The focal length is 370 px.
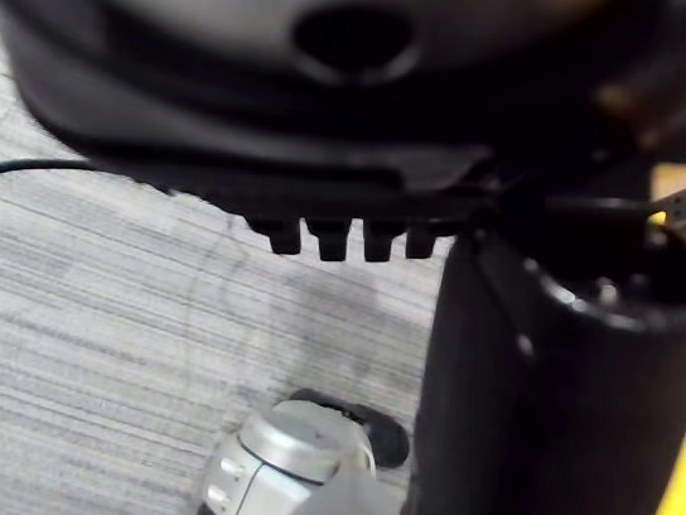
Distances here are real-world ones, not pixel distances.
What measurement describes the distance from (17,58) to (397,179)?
0.190ft

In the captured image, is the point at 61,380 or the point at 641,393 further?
the point at 61,380

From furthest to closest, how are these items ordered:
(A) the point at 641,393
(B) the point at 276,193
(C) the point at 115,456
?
(C) the point at 115,456 > (B) the point at 276,193 > (A) the point at 641,393

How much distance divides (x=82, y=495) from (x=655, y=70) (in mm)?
669

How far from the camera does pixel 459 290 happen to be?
61mm

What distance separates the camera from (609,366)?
43 millimetres

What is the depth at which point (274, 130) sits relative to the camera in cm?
5.4

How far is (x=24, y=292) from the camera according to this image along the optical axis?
516 millimetres

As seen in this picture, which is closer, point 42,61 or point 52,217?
point 42,61

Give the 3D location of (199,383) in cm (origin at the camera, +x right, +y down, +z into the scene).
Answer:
(-19.6, 17.3, 52.1)

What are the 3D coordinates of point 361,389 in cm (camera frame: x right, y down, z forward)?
(2.7, 19.2, 54.0)

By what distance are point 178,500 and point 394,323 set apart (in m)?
0.38

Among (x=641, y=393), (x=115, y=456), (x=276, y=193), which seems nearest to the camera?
(x=641, y=393)

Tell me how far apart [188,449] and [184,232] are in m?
0.30

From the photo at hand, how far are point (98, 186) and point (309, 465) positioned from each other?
491 mm

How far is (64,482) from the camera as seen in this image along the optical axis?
48.9cm

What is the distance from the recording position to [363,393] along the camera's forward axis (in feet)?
1.77

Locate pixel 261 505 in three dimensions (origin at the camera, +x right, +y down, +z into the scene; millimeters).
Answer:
(-51, 157, 235)

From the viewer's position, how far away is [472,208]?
2.57 inches

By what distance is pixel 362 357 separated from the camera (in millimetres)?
547

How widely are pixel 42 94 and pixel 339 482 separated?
0.610 feet

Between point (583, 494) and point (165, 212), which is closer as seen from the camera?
point (583, 494)

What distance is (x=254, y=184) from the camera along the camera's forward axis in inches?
2.55
